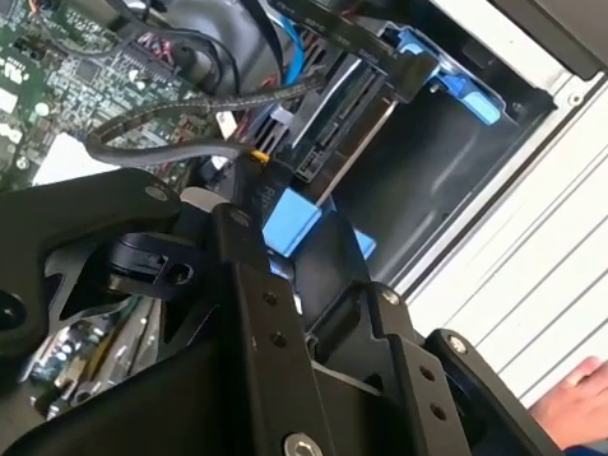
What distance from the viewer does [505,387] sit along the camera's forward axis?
0.113 meters

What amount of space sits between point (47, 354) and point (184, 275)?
334 millimetres

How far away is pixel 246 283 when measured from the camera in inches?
3.62

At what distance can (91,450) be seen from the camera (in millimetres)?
60

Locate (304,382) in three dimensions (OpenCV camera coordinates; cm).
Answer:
(0.0, 2.4, 7.7)

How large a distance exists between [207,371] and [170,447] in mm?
16

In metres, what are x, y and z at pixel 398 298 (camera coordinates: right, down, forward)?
(0.023, 0.017, 0.126)

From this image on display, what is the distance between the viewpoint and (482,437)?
105mm

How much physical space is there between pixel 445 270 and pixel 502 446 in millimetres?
321

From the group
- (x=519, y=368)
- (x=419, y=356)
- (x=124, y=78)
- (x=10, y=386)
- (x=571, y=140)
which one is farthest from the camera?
(x=519, y=368)

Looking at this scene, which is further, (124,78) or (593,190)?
(593,190)

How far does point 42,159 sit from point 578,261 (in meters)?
0.411

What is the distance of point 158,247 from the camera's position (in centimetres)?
10.5

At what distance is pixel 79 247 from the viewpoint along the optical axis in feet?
0.286

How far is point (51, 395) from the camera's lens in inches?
14.98

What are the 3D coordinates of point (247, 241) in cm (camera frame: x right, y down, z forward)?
(-1.3, 0.3, 11.2)

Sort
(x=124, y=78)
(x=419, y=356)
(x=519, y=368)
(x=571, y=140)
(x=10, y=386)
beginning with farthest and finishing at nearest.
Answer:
(x=519, y=368)
(x=571, y=140)
(x=124, y=78)
(x=419, y=356)
(x=10, y=386)

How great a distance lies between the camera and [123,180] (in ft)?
0.345

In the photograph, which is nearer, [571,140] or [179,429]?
[179,429]

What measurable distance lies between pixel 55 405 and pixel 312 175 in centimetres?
30.2

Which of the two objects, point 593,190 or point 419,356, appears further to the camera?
point 593,190

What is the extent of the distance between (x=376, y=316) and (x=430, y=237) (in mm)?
113

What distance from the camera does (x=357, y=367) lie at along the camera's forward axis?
0.111 meters
